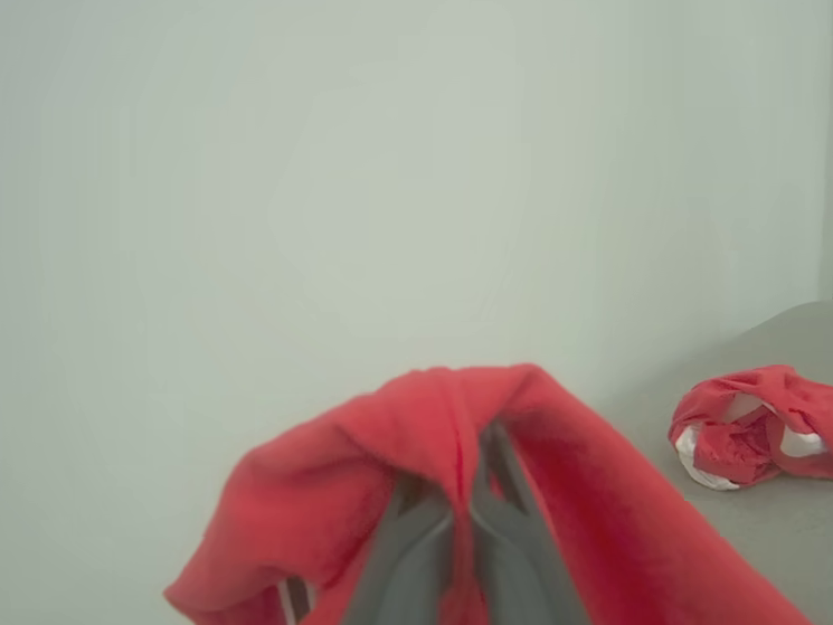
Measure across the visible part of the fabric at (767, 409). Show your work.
True size ~ 11.3 cm
Endpoints: (765, 366), (772, 476)
Size in the image = sqrt((772 - 765)**2 + (476 - 366)**2) = 110 px
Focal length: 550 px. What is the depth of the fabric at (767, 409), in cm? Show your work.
Distance from the camera = focal length * true size / size in the image = 550 * 11.3 / 110 = 56.5 cm
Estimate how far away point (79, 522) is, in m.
0.516
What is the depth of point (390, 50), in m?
0.619
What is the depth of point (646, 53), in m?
0.899
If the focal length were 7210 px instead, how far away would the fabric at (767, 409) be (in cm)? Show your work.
Distance from the camera = focal length * true size / size in the image = 7210 * 11.3 / 110 = 740.7 cm
